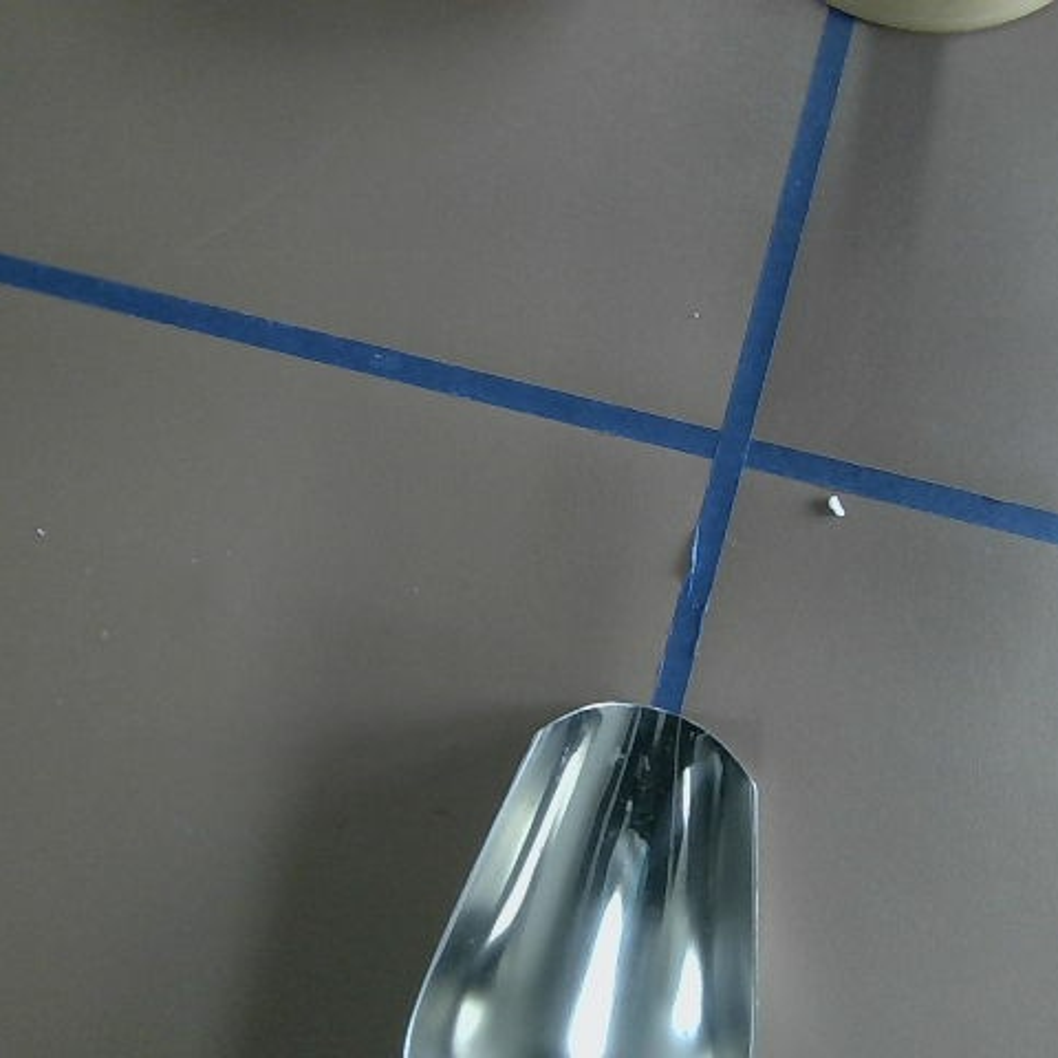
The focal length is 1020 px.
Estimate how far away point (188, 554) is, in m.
0.335
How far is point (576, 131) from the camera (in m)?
0.349
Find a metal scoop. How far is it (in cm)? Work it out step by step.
Position in the image: (602, 931)
Edges: (468, 880), (754, 880)
Apparent size = 754 - 468 = 286 px
Physical size ≈ 8.8 cm
Depth = focal length · physical size / apparent size = 1020 · 8.8 / 286 = 31.4 cm
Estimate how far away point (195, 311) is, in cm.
34.3
